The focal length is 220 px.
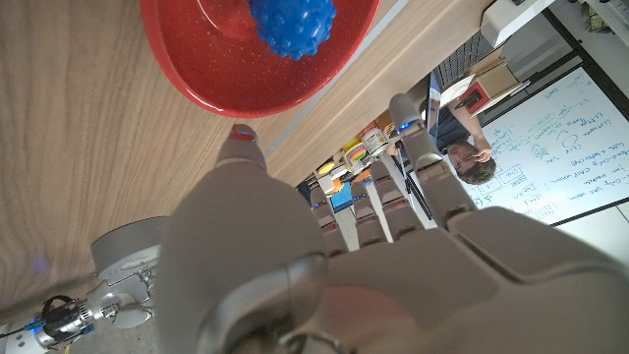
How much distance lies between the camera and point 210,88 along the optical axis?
17.1 cm

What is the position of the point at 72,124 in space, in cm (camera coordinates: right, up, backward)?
(-20.8, 5.0, -18.6)

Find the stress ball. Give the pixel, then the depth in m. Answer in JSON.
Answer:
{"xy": [293, 23], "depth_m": 0.148}

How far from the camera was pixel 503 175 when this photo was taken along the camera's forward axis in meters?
1.589

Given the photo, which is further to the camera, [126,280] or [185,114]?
[126,280]

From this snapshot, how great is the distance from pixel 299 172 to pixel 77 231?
43.4cm

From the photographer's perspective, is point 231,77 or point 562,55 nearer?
point 231,77

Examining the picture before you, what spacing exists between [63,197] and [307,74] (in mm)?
305

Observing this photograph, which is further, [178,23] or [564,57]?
[564,57]

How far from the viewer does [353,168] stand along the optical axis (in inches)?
32.65

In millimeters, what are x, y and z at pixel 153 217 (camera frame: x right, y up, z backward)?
(-299, -51, -402)

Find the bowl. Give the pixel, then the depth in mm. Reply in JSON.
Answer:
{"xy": [226, 68], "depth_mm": 189}

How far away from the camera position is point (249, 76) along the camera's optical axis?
20.5 cm

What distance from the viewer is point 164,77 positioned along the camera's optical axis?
19.2cm

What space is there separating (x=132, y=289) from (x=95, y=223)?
0.206 m

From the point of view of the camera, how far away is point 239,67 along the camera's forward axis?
0.199 m

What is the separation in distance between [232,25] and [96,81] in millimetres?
112

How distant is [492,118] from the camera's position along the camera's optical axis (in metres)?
1.589

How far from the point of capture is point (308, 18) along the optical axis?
0.480 feet
